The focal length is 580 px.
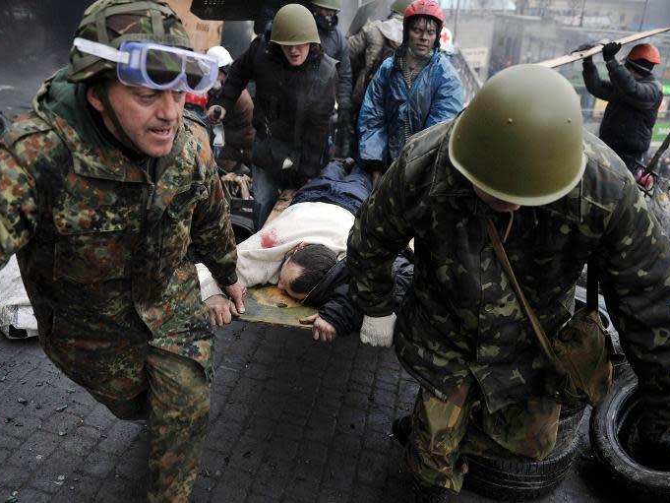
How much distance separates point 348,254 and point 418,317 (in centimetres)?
42

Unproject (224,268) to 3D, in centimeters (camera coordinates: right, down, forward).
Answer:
(-54, 8, 280)

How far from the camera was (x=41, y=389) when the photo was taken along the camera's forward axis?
11.4 feet

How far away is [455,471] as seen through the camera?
104 inches

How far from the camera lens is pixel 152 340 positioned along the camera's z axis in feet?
7.74

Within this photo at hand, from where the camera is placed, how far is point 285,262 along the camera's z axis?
3.58 m

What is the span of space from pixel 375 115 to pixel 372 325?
85.6 inches

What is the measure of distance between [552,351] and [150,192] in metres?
1.72

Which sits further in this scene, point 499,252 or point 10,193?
point 499,252

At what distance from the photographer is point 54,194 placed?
1911mm

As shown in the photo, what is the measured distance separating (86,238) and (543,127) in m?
1.58

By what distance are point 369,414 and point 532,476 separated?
1.03 metres

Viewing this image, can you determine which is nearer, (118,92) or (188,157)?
(118,92)

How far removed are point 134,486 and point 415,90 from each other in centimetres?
333

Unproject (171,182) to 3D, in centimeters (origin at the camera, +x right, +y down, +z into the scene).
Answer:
(-62, -26, 217)

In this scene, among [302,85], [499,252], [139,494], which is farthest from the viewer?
[302,85]

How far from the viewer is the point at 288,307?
340cm

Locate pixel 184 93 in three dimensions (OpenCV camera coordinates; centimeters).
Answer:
(-54, -57, 205)

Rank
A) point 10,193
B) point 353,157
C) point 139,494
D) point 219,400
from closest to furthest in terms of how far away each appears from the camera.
1. point 10,193
2. point 139,494
3. point 219,400
4. point 353,157

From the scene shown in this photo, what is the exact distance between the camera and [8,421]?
321cm

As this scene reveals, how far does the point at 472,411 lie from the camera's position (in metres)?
2.68

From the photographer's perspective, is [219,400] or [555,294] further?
[219,400]

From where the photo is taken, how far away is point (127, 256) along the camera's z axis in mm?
2158
